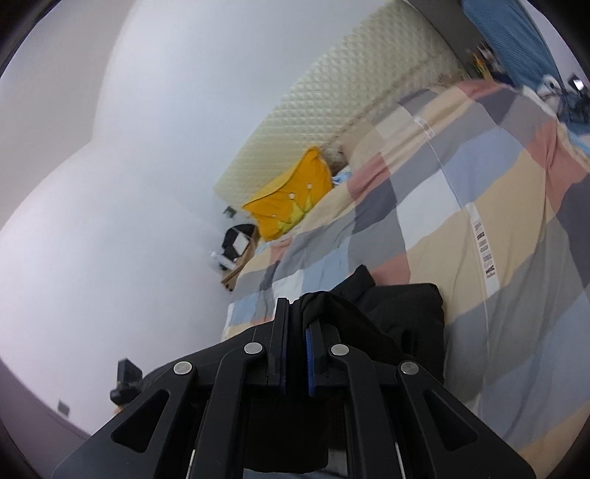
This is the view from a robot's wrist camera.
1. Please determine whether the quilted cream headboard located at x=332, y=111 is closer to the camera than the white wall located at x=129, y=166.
yes
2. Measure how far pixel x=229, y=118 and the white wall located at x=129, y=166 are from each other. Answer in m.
approx 1.194 m
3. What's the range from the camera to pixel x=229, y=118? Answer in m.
It's roughly 1.218 m from the lens.
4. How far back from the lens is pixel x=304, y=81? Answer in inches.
Roughly 36.3 in from the viewpoint.
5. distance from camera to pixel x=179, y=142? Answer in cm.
Estimated at 139.2 cm.
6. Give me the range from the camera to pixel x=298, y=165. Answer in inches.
Estimated at 45.8 in.
